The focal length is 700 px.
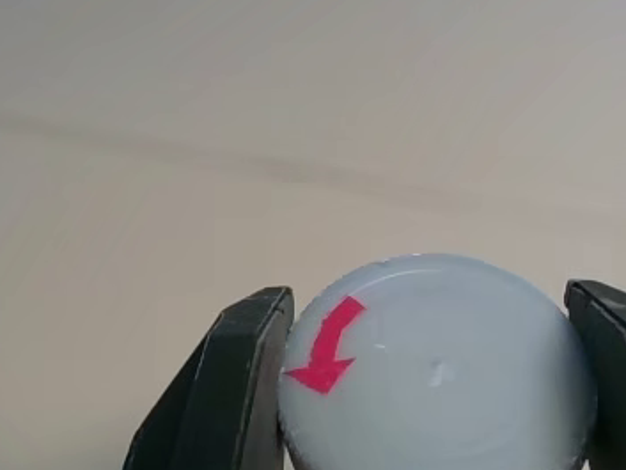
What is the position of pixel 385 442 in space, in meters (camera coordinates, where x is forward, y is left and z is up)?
(0.094, -0.010, -0.028)

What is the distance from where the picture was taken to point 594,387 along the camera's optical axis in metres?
0.101

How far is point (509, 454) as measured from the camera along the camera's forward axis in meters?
0.092

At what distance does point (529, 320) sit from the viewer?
0.358ft

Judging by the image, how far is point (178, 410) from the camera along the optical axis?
0.090 meters

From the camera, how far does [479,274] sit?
0.118 metres

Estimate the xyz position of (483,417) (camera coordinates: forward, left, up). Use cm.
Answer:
(9.6, -2.4, -2.6)

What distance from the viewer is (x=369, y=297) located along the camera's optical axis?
0.115 m

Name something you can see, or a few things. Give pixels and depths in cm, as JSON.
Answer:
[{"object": "round grey cap", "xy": [438, 398], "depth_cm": 9.9}]

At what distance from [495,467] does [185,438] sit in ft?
0.134

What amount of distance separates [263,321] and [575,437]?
0.048 metres

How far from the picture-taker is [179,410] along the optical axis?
0.090 m

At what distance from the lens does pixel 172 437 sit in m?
0.085
